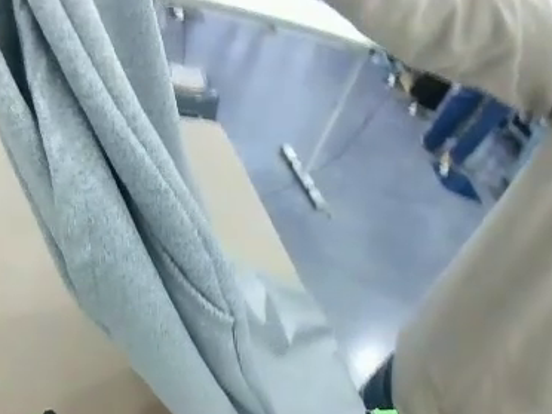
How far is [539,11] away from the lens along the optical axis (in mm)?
394

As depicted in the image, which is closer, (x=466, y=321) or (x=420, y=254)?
(x=466, y=321)

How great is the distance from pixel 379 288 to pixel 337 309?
288mm

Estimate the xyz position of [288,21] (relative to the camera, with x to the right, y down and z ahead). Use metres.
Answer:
(0.054, -0.659, 1.844)

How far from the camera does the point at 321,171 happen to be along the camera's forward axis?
2827 millimetres

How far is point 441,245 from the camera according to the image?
2747 mm

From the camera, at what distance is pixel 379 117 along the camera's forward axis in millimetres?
3769

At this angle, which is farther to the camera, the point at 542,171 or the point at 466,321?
the point at 466,321

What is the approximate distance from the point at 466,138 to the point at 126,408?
3.323m

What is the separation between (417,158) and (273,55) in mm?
1354

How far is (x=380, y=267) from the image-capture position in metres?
2.371

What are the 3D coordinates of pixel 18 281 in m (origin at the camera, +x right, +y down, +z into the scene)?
(-0.288, 0.078, 0.553)

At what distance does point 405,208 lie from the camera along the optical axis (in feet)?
9.498

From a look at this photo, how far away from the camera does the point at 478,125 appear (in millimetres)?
3375

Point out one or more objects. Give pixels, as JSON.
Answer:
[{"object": "pants", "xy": [134, 233]}]

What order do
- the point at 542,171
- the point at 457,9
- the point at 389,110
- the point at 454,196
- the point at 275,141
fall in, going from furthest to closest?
the point at 389,110 → the point at 454,196 → the point at 275,141 → the point at 542,171 → the point at 457,9

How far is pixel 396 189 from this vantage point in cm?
301.3

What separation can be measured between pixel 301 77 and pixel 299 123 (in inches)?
30.82
